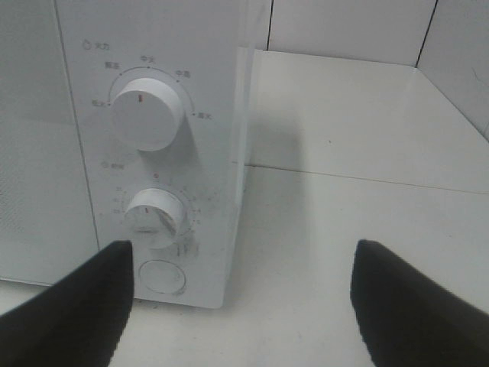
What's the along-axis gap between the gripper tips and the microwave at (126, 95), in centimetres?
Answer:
The microwave at (126, 95): 9.8 centimetres.
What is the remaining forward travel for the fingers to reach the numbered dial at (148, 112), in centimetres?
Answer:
Approximately 9.7 centimetres.
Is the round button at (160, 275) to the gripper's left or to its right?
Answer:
Pretty sure it's left.
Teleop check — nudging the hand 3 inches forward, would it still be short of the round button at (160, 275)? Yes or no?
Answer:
yes
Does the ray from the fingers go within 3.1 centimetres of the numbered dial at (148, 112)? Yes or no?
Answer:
no
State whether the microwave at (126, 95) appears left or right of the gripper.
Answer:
Left for the microwave at (126, 95).
